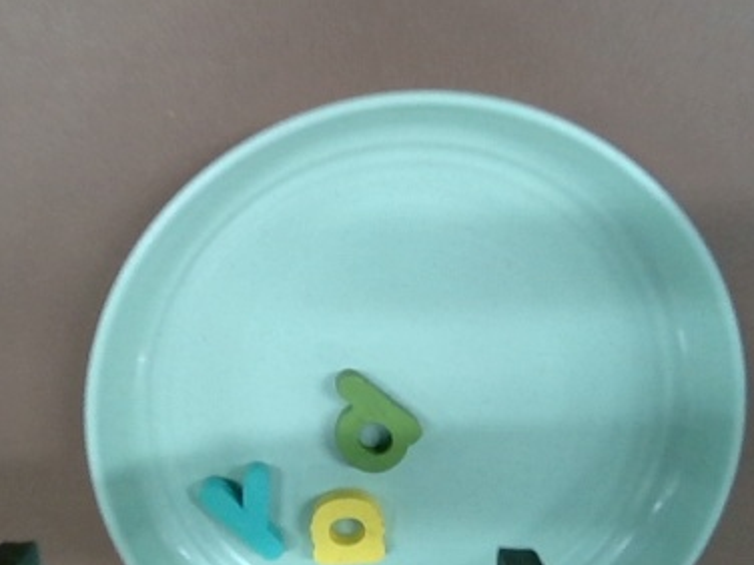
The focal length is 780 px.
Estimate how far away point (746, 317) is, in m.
0.255
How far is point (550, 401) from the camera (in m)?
0.254
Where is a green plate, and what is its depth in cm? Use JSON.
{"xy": [456, 249], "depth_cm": 24.3}
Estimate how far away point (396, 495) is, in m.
0.261
